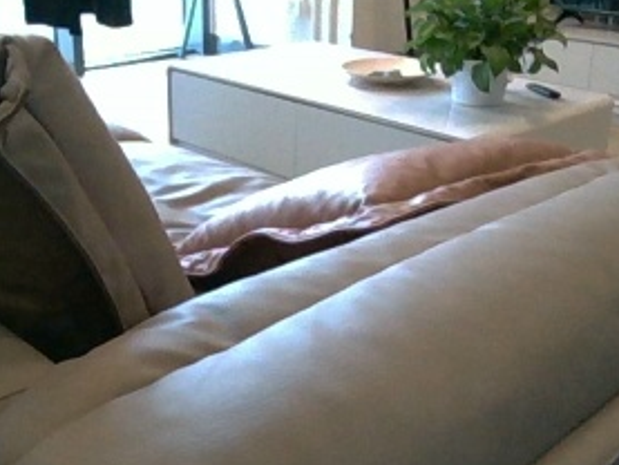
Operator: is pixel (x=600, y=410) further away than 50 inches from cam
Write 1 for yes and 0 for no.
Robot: 0
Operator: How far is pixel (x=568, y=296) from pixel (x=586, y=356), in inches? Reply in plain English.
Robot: Measured point to point, pixel (x=568, y=296) and pixel (x=586, y=356) are 1.9 inches apart.
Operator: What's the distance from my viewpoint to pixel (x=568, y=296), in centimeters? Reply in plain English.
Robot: The distance between the lens and pixel (x=568, y=296) is 66.9 centimeters.
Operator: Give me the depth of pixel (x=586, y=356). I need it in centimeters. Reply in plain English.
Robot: The range from the camera to pixel (x=586, y=356) is 64.5 centimeters.
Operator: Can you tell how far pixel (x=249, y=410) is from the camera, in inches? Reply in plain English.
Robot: Measured from the camera, pixel (x=249, y=410) is 19.3 inches away.
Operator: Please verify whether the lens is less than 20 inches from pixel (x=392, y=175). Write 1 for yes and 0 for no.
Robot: 0
